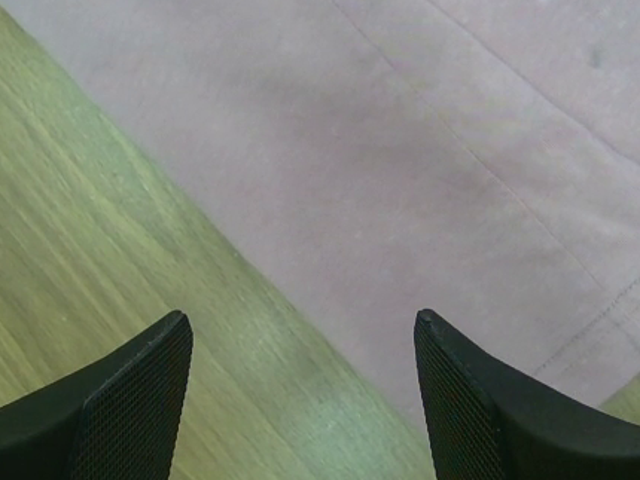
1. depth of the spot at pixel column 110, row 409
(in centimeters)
9.6 centimeters
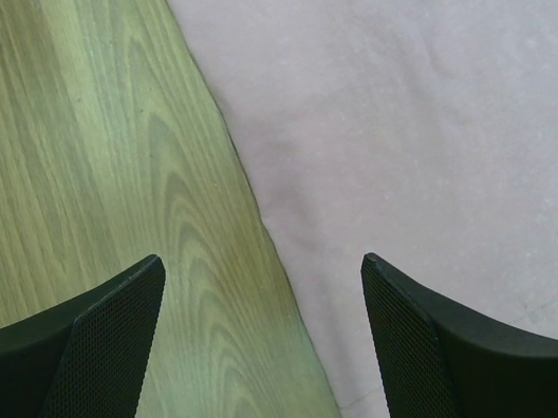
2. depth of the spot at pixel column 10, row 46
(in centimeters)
23.5 centimeters
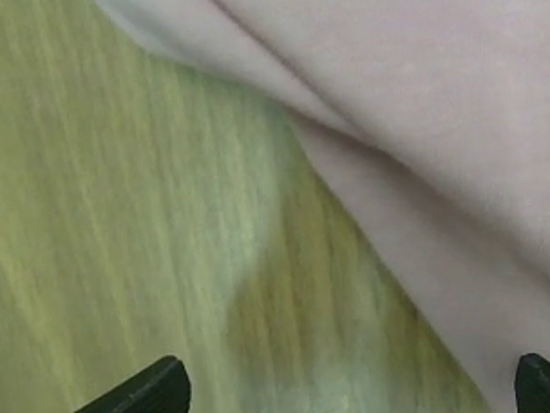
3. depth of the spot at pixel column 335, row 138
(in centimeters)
15.4 centimeters
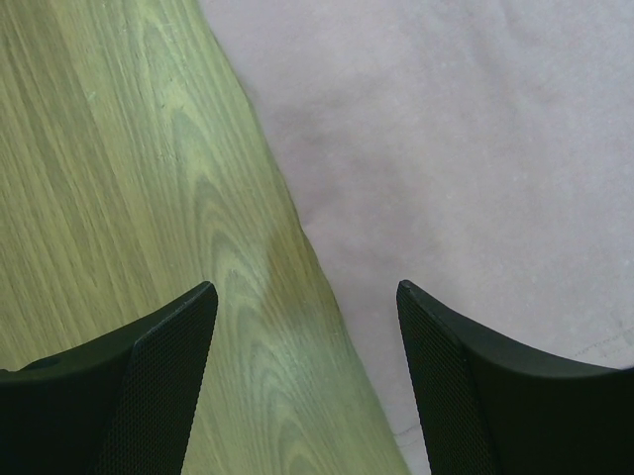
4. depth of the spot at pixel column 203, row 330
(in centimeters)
13.6 centimeters
